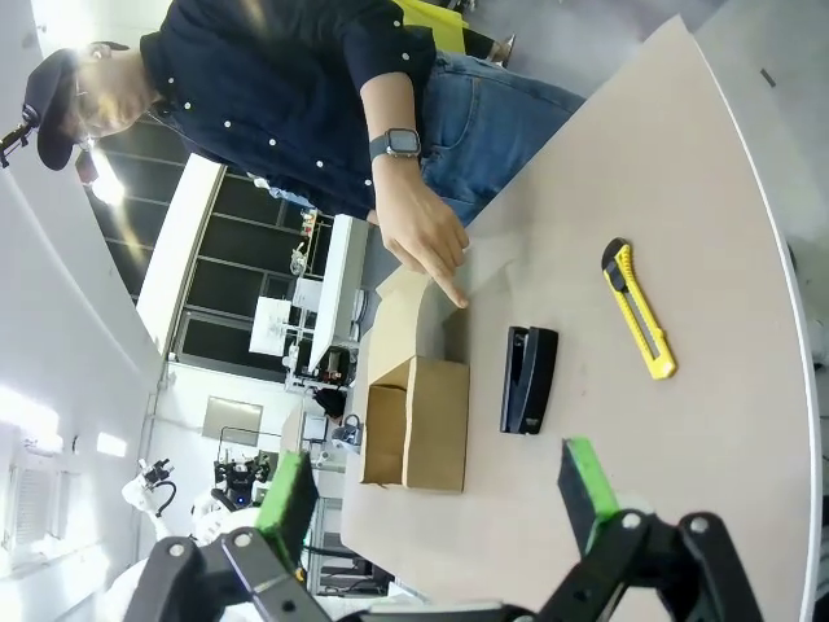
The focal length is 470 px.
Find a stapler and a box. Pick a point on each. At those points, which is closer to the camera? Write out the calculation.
Stapler: at (530, 379), depth ~ 46.9 cm
Box: at (421, 420), depth ~ 61.3 cm
Compare the depths: 46.9 < 61.3
Closer: stapler
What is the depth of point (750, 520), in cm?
22.7
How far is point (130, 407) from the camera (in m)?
4.395
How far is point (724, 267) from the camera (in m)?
0.293
